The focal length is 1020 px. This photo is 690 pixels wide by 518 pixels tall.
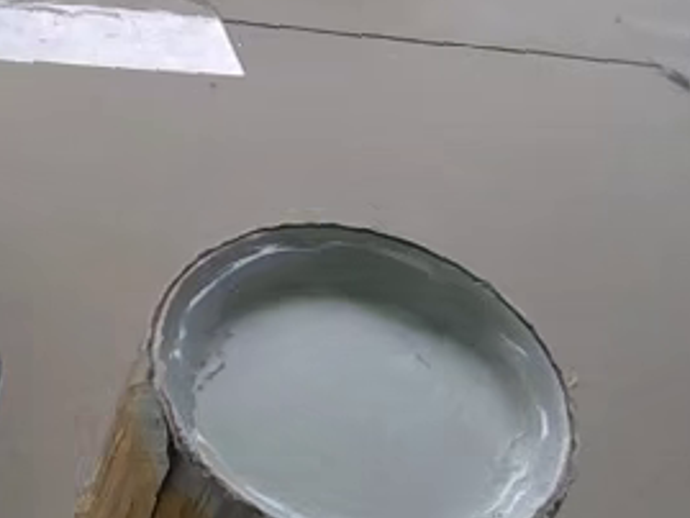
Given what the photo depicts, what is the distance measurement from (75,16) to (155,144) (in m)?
0.066

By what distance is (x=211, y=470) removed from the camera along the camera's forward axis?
0.359 feet

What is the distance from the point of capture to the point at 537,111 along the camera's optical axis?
35.7 centimetres

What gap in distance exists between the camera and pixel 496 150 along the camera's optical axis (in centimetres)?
33.1

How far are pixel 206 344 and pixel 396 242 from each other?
0.034 m

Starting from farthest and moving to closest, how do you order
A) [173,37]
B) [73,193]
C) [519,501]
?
1. [173,37]
2. [73,193]
3. [519,501]

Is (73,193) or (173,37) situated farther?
(173,37)

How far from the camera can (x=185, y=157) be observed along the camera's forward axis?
0.278m

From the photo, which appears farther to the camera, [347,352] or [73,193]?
[73,193]

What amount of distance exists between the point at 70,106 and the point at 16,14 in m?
0.049

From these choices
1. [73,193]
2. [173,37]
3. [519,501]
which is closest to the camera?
[519,501]

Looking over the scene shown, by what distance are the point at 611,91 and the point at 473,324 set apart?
270 millimetres

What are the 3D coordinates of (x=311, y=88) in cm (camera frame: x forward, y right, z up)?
(32.3, -1.1, 5.5)

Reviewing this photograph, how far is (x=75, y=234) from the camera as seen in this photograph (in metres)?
0.242

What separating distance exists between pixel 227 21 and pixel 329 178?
8.3 centimetres

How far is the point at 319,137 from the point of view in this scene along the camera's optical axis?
30.5 cm

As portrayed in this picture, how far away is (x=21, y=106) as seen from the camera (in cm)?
27.4

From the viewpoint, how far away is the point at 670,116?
38.7cm

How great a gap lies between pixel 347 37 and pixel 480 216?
0.308ft

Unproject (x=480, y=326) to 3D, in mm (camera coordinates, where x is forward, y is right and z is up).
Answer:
(141, 19, -9)

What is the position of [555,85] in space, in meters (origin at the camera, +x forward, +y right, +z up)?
(0.377, 0.077, 0.064)

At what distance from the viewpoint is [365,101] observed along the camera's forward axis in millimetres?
328
